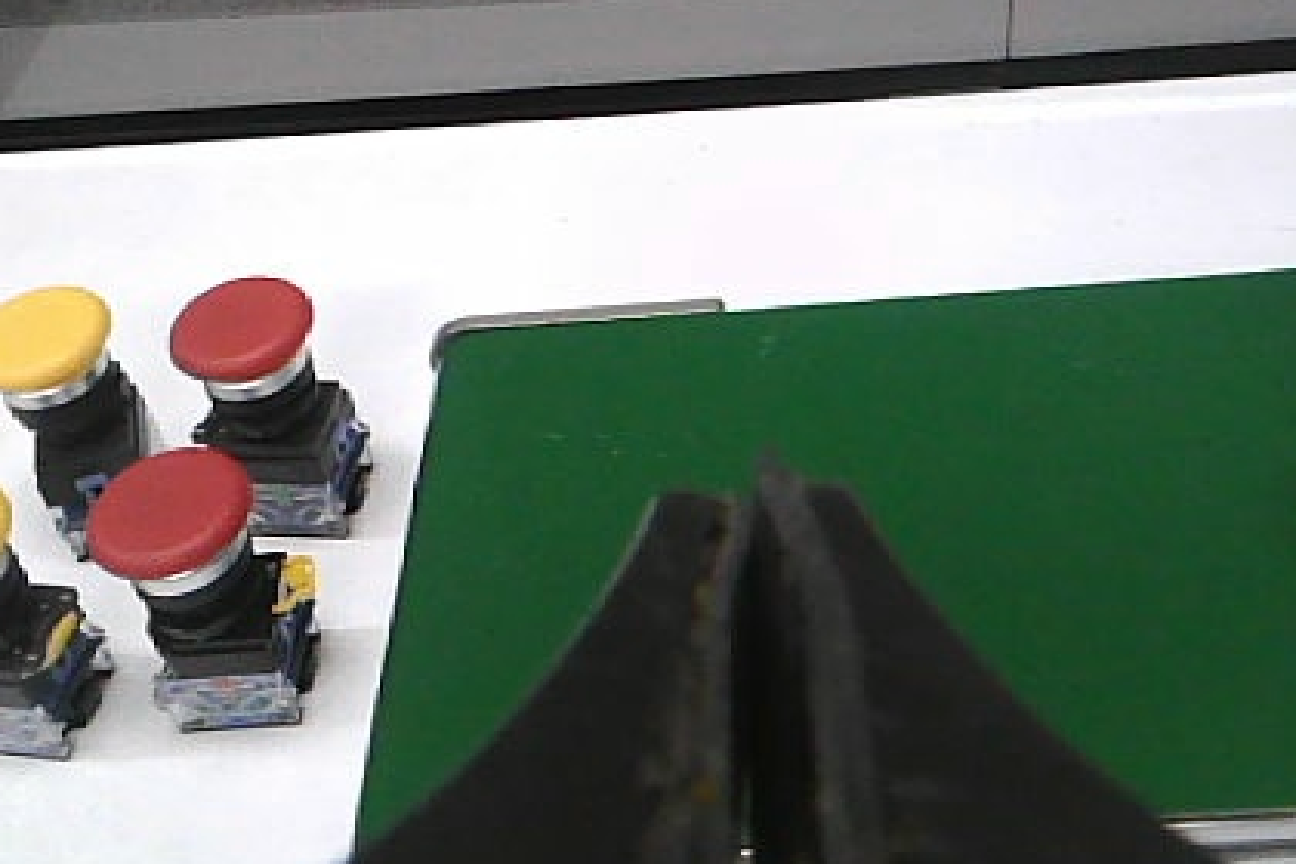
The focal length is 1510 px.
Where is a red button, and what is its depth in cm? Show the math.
Position in the image: (242, 325)
Edge pixels: (174, 330), (310, 330)
Span in the image = 310 − 174 = 136 px
Real span ≈ 3.6 cm
Distance = focal length × real span ÷ span in the image = 1510 × 3.6 ÷ 136 = 40.0 cm
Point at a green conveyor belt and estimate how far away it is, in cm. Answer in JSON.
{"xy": [1093, 464], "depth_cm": 35.8}
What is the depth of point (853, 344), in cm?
39.4
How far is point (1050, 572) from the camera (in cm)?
33.6
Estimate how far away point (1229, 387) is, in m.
0.372
